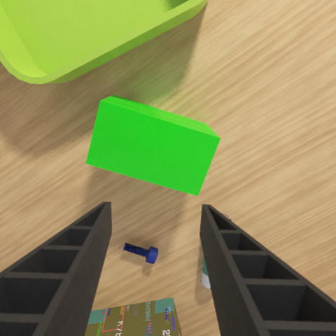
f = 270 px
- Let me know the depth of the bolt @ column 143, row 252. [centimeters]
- Looks like 25.3 centimeters.
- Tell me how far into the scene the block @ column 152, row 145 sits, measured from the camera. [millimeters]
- Roughly 173 millimeters from the viewpoint.
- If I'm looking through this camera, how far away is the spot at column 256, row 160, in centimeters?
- The camera is 23.8 centimeters from the spot at column 256, row 160.
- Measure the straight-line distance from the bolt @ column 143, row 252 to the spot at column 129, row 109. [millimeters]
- Around 145 millimeters, point to point.
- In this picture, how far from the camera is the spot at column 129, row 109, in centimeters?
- The camera is 16.6 centimeters from the spot at column 129, row 109.
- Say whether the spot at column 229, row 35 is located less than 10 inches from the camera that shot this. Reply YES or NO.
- YES.
